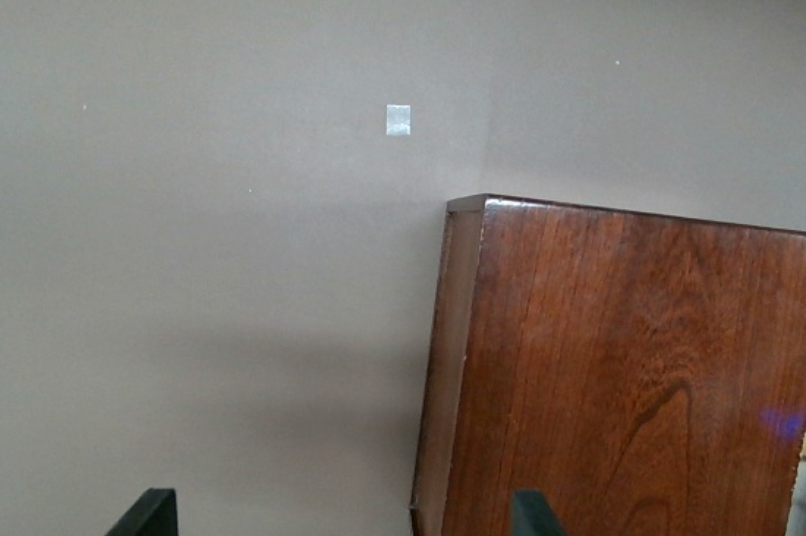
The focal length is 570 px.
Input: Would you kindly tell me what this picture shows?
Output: The picture shows a glossy, dark reddish-brown wooden piece against a plain grey surface with a small silvery square on it, and dark gripper tips at the bottom edge.
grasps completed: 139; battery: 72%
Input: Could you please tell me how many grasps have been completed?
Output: 139 grasps have been completed.
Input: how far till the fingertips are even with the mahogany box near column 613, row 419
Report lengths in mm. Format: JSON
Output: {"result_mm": 234}
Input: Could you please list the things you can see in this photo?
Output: I can see a reddish-brown wooden piece, a small silvery square, a plain grey surface and two dark gripper tips at the bottom edge.
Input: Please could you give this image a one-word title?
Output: Wood
